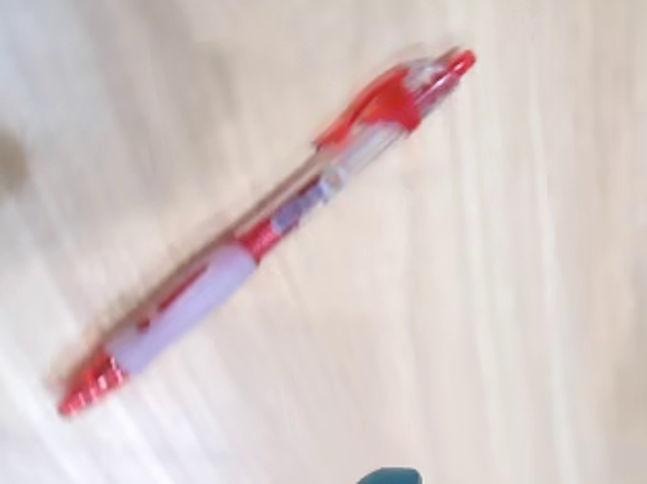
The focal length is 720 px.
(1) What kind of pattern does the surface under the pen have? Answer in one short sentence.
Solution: It has faint, streaky lines like wood grain.
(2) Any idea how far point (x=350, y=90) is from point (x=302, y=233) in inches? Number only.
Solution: 1.7
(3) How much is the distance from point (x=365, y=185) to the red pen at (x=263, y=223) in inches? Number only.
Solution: 1.5
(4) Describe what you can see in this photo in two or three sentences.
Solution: A retractable pen with red parts, a clear barrel and a pale grip lies diagonally on a light, wood-like surface. The picture is somewhat blurry. A small piece of something teal shows at the bottom edge.
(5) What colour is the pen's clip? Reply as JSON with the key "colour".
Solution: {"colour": "red"}
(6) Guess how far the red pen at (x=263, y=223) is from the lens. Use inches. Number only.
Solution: 7.7
